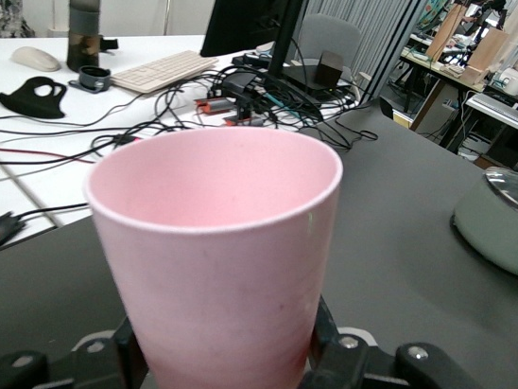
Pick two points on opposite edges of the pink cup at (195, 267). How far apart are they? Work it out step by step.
True size ≈ 5.6 cm
Edge pixels: (110, 267), (324, 267)
Apparent size = 324 − 110 = 214 px
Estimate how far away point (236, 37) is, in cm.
92.3
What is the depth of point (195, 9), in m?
2.45
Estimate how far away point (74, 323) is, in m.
0.42
